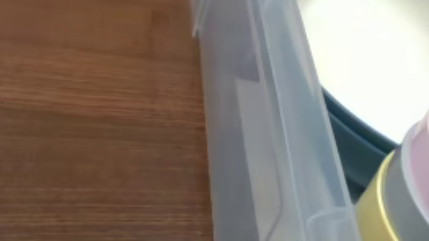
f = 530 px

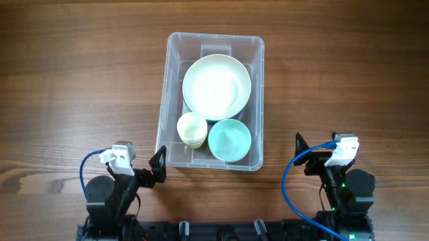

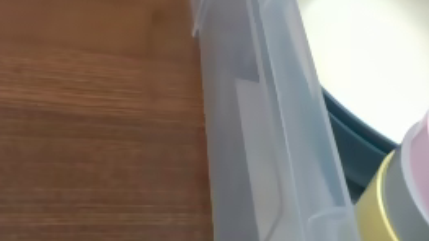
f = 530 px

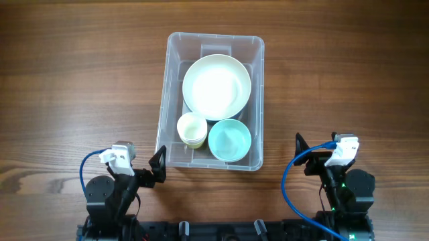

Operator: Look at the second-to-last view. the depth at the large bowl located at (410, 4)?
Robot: About 37.2 centimetres.
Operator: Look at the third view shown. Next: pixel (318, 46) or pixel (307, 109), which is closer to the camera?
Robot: The closer one is pixel (307, 109).
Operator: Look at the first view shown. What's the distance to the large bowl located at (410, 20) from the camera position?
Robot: I'd estimate 37.1 centimetres.
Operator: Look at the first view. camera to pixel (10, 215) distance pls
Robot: Looks like 23.8 centimetres.
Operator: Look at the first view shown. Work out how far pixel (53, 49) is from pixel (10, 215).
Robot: They're about 11.3 centimetres apart.
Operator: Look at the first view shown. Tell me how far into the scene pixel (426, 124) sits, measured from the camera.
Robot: That's 16.6 centimetres.
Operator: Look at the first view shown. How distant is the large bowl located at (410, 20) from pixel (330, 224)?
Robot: approx 29.4 centimetres
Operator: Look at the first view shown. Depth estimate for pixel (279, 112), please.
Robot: Pixel (279, 112) sits about 14.1 centimetres away.
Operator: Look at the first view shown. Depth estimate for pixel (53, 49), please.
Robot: Approximately 31.4 centimetres.
